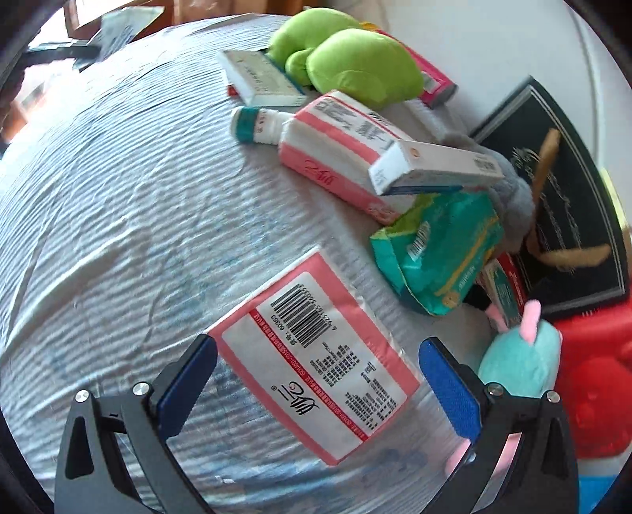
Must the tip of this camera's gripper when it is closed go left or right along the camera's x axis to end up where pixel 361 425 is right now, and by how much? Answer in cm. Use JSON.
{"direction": "right", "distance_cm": 2.6}

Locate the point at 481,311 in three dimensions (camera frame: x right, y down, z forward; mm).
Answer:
(185, 49, 223)

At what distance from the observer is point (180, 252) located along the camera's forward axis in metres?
0.172

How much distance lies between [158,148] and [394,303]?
277 millimetres

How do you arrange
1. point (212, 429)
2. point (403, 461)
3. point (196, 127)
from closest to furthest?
1. point (212, 429)
2. point (403, 461)
3. point (196, 127)

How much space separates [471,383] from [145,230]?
238 millimetres

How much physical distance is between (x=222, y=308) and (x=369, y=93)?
243 millimetres

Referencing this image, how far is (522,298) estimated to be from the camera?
0.742 feet

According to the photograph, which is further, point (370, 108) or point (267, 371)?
point (370, 108)

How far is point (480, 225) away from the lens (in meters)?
0.199

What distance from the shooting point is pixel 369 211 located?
8.00 inches

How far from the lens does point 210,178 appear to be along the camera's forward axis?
0.635 feet

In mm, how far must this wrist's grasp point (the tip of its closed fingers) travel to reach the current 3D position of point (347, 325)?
18

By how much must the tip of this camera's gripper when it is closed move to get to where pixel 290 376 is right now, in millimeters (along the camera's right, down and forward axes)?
(-14, 22, -8)

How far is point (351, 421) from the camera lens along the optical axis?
0.396 ft

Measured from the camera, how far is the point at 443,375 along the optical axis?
8.4 centimetres

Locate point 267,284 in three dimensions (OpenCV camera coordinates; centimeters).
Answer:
(-2.7, 0.9, 13.2)

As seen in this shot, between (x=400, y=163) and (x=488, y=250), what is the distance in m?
0.147

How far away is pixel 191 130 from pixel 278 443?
303 mm

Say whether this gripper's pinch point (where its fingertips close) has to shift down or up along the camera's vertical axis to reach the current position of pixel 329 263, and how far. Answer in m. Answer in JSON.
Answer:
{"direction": "up", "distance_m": 0.039}

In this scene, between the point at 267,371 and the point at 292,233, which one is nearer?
the point at 267,371

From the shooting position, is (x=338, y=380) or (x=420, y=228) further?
(x=420, y=228)

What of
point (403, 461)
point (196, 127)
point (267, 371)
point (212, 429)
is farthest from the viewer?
point (196, 127)

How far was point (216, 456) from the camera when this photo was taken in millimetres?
136

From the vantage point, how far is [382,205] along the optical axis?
189 mm

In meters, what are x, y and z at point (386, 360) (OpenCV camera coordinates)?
(0.043, 0.056, 0.135)

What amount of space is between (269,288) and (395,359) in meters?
0.086
